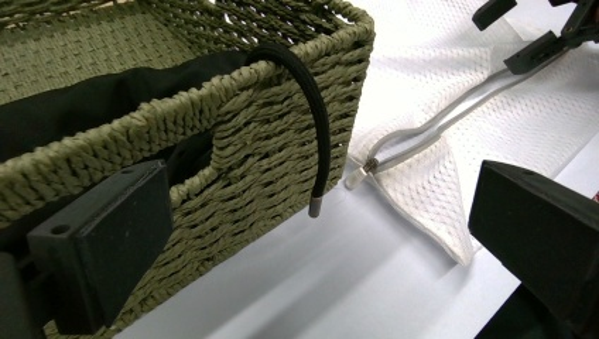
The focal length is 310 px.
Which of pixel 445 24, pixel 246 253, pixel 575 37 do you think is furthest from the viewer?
pixel 445 24

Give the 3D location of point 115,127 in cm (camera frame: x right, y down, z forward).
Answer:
(-5.4, -1.2, 8.9)

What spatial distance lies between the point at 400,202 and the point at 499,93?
19.0cm

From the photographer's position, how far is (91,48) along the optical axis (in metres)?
0.314

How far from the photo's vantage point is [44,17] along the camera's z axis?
334 millimetres

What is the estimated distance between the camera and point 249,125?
130 mm

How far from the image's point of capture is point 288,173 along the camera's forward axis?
175mm

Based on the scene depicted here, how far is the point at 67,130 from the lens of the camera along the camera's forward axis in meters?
0.136

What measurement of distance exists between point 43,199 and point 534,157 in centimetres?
32.5

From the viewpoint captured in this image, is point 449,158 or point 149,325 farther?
point 449,158

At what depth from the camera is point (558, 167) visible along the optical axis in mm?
255

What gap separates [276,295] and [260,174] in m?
0.075

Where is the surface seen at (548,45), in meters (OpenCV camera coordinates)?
(0.254, -0.126, 0.310)

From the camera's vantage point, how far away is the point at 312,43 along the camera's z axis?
121 mm

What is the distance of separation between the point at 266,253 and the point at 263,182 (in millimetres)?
54

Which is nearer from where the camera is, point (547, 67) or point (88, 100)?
point (88, 100)

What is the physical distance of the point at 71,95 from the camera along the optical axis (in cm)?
13.9

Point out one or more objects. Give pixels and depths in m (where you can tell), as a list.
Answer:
- black cord (319, 115)
- green woven basket (233, 134): 0.126 m
